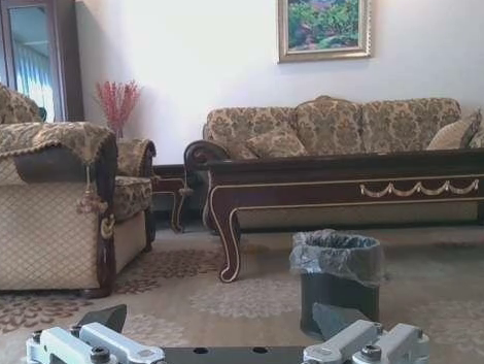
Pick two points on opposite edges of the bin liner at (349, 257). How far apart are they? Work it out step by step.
Physical span ≈ 22.9 cm
Endpoints: (293, 246), (383, 265)
Apparent span = √((383 − 293)² + (265 − 246)²) = 92 px
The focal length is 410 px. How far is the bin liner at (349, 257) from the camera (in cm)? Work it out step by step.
Distance = focal length × physical span / apparent span = 410 × 22.9 / 92 = 102.1 cm
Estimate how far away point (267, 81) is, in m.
3.554
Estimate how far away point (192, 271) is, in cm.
189.1
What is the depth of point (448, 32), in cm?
337.3
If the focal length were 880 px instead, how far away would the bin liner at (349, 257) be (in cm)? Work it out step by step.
Distance = focal length × physical span / apparent span = 880 × 22.9 / 92 = 219.0 cm
